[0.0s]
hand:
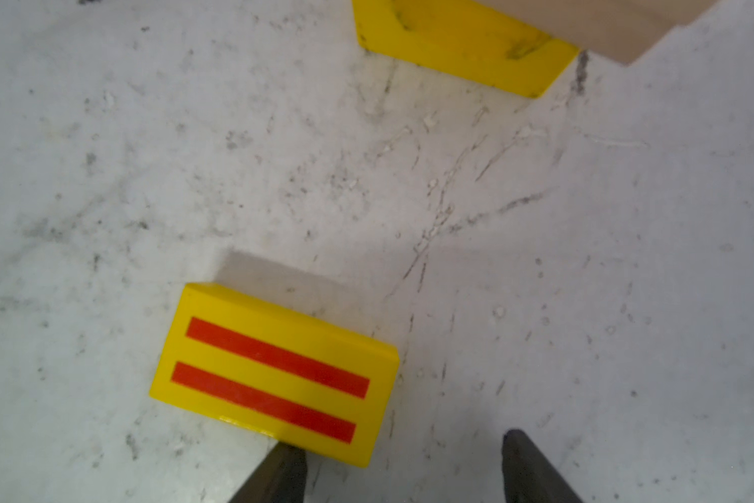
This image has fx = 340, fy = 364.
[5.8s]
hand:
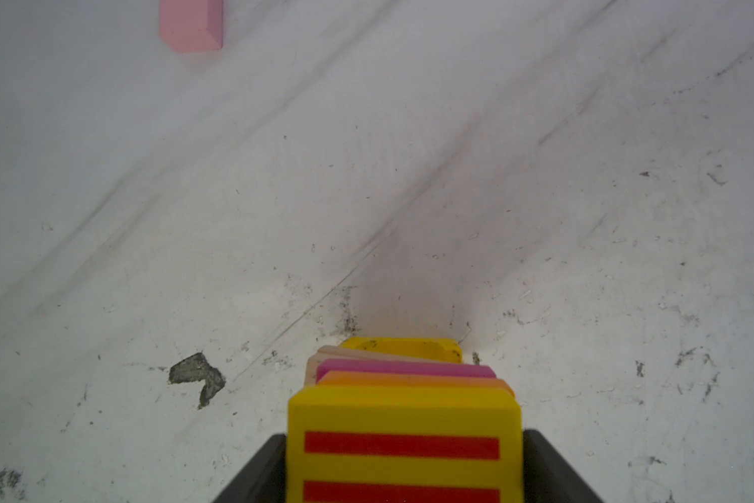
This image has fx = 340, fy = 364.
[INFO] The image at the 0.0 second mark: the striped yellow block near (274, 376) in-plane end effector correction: left by 3 centimeters / up by 2 centimeters
